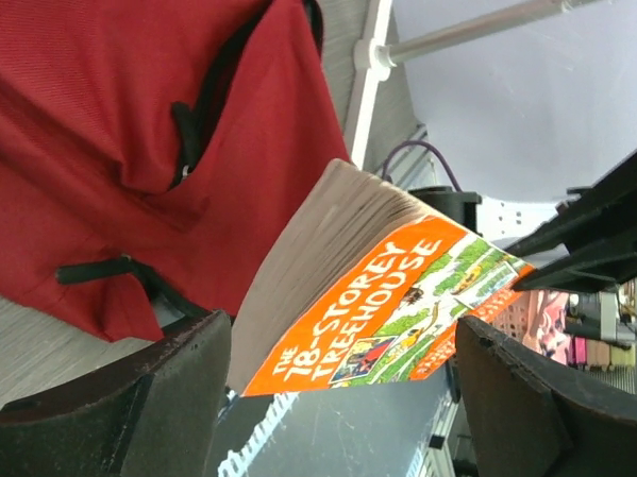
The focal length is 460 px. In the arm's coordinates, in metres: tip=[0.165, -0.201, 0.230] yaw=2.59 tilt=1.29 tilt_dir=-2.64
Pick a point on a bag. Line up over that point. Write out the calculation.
Bag: at (102, 191)
Where the gripper would land: (10, 310)
Gap right in the image ≈ 0.019 m
Gap up in the image ≈ 0.067 m
Image right, in the arm's axes = (cos(yaw), sin(yaw)) = (cos(2.59), sin(2.59)) = (-0.852, 0.524)
Image up, in the arm's axes = (-sin(yaw), cos(yaw)) = (-0.524, -0.852)
Move = gap right × image right + gap up × image up = 0.019 × (-0.852, 0.524) + 0.067 × (-0.524, -0.852) = (-0.051, -0.047) m
Goal = tip + move = (0.165, -0.201) + (-0.051, -0.047) = (0.114, -0.248) m
Distance to move = √((-0.051)² + (-0.047)²) = 0.069 m
Lined up before moving (within 0.02 m)? 0.069 ≥ 0.02, so no
